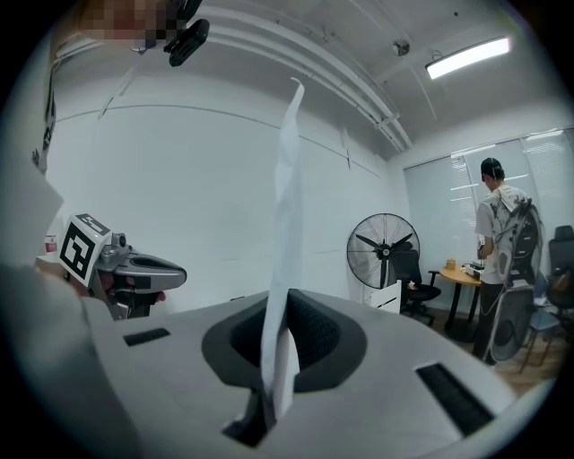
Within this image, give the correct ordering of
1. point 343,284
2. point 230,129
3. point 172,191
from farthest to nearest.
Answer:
point 343,284, point 230,129, point 172,191

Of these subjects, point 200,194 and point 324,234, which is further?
point 324,234

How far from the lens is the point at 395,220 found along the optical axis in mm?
1207

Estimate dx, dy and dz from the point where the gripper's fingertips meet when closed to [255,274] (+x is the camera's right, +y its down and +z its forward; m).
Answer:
(-0.221, 0.268, 0.776)

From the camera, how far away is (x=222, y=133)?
81.3cm

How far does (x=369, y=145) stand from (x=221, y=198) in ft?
8.185

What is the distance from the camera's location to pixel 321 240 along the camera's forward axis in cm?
119.7

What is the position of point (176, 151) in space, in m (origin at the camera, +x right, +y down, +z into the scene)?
(-0.730, -0.500, 0.660)

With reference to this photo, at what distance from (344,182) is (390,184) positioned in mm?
1558

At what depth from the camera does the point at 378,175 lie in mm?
1948

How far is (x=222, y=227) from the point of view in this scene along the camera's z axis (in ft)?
2.644

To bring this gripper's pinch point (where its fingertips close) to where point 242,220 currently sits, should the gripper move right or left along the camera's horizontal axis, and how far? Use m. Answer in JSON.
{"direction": "left", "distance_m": 0.298}

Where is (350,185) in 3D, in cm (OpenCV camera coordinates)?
(73.1, -50.8, 148.6)

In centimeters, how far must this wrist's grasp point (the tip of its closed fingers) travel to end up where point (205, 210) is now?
83.9

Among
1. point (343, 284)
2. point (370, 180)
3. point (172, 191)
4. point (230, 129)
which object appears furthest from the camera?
point (370, 180)

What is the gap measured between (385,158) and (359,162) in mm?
1213

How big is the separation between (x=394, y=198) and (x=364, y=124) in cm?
153.5

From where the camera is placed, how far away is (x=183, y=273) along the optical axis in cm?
17.5

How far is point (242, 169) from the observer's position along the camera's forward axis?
88.3 centimetres

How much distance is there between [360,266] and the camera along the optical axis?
1.356 metres

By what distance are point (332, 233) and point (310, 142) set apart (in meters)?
0.948

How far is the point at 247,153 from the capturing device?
0.901m

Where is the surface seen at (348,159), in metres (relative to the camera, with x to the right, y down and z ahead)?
(0.759, -0.873, 1.529)

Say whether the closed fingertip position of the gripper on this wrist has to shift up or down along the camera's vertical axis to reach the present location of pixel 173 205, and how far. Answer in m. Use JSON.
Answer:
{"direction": "up", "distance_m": 0.185}

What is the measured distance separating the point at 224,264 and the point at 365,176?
1997mm

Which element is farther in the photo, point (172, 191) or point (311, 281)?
point (311, 281)
